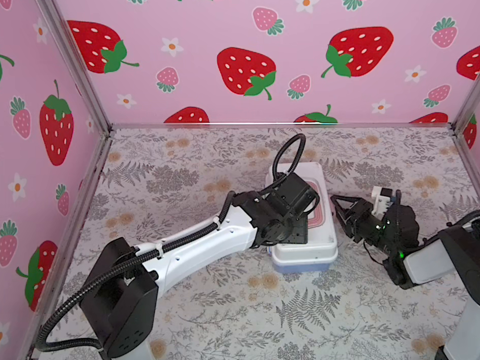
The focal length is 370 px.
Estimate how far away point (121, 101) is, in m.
1.20
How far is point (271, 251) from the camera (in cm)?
87.7
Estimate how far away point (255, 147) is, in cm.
118.7
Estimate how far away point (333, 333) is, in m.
0.83
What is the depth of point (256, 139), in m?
1.21
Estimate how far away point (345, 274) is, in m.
0.92
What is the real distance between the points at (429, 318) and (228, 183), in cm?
61.9
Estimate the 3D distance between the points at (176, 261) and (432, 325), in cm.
65.9
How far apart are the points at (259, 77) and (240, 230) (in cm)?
68.9
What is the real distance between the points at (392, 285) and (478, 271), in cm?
41.3
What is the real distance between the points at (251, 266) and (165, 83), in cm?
61.5
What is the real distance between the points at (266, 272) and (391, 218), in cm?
33.9
